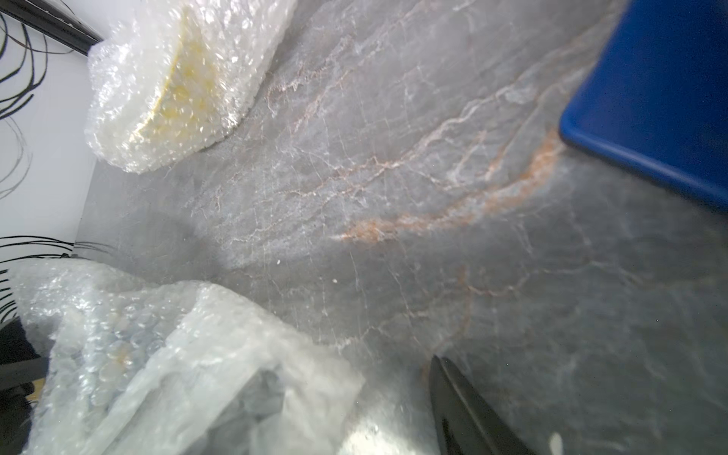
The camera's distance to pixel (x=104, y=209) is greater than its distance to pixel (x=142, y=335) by 27.0 cm.
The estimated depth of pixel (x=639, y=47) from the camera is 7.8 cm.
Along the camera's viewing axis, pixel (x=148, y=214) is 30.4 cm out.
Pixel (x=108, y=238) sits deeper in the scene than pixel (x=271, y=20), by 21.7 cm.
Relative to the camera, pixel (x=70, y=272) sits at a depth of 19.2 cm.
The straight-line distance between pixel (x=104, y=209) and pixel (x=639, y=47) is 61.8 cm.
